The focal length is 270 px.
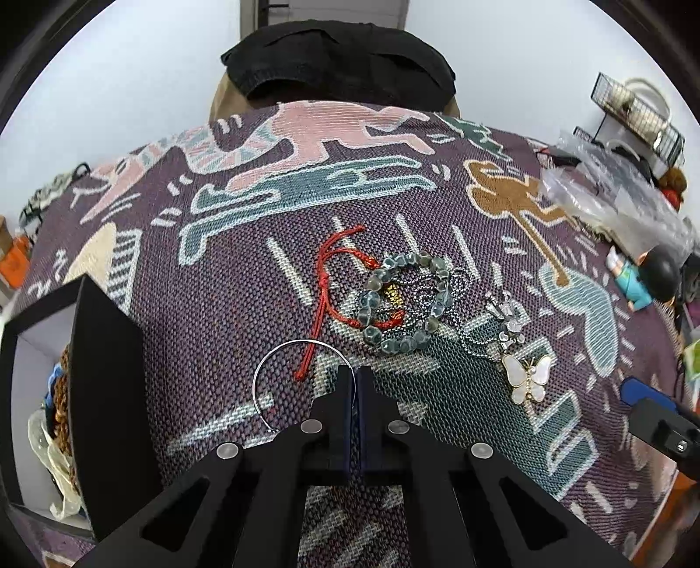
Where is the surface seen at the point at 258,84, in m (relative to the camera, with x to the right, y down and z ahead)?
(-0.154, -0.360, 0.310)

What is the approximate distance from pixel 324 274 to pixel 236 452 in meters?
0.113

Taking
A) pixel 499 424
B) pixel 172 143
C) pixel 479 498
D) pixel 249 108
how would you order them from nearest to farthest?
pixel 479 498, pixel 499 424, pixel 172 143, pixel 249 108

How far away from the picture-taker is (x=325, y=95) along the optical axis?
395 millimetres

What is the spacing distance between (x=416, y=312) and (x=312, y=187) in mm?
135

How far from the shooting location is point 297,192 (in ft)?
0.658

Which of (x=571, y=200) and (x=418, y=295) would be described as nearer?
(x=418, y=295)

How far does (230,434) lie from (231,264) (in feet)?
0.338

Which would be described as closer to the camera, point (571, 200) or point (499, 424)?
point (499, 424)

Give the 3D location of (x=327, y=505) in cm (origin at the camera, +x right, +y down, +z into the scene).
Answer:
(-1.1, 9.0, 9.5)

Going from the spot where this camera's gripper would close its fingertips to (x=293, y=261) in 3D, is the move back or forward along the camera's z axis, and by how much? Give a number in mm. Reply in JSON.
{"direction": "forward", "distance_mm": 34}

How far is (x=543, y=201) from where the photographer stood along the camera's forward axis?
0.823 ft

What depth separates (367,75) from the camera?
374mm

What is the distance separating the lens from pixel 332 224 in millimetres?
185

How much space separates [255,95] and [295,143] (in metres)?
0.236

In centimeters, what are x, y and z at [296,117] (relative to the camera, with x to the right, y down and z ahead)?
(-6.5, -21.9, 25.6)

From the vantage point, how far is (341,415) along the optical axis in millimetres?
84

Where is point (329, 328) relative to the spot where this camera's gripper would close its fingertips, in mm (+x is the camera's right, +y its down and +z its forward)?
(-12, -22, 12)

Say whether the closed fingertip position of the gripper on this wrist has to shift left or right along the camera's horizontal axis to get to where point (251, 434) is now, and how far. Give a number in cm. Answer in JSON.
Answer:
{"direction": "left", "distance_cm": 4.7}

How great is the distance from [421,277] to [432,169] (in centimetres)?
15.3

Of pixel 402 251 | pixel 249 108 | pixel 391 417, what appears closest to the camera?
pixel 391 417

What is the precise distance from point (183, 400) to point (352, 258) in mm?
131

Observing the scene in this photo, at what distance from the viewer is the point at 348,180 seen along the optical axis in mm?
215

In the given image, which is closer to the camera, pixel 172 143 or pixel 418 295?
pixel 418 295

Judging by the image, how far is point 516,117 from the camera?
669mm

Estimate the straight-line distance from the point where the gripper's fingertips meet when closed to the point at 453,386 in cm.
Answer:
5.5

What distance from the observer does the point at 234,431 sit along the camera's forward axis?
109 mm
